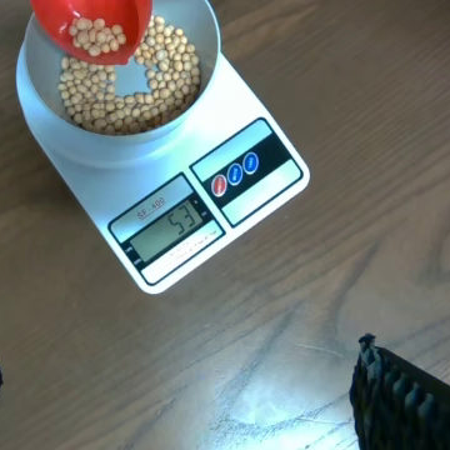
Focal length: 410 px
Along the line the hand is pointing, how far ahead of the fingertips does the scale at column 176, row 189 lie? around 20.6 cm
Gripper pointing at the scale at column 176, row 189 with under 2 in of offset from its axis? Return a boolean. true
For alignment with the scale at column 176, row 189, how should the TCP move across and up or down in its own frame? 0.1 cm to the left, then 3.4 cm down
